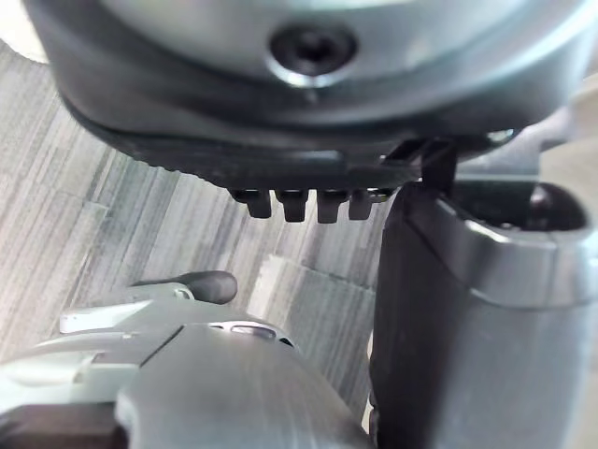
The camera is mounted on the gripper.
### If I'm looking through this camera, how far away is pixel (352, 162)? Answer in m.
0.063

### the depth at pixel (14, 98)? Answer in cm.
47.9

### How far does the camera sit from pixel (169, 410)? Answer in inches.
2.5

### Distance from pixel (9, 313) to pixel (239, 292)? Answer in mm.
407

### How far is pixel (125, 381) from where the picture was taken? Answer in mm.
59

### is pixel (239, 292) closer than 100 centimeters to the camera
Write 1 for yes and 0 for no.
1

